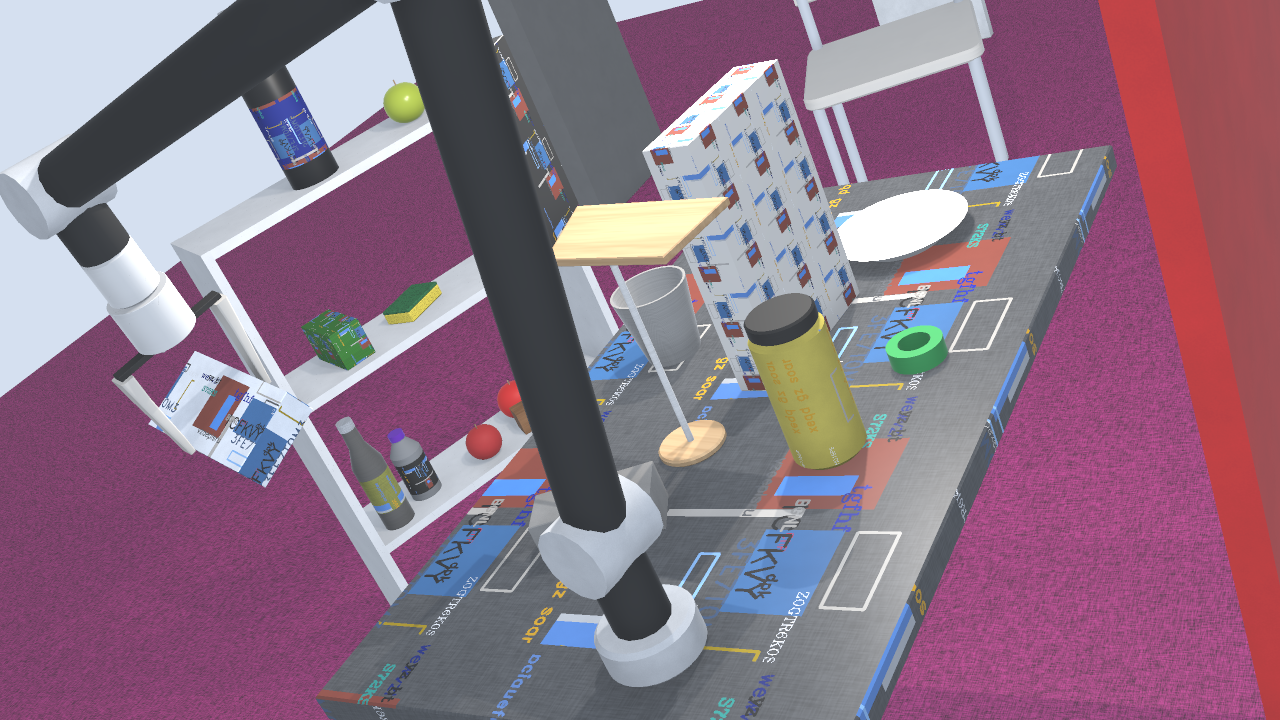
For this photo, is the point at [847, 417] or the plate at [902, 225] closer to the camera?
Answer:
point at [847, 417]
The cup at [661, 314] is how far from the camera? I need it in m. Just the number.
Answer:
1.42
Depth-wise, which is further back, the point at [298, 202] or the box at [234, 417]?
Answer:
point at [298, 202]
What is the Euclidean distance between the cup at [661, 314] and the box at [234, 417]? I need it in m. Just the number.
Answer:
0.44
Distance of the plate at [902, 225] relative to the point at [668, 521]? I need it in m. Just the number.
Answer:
0.52
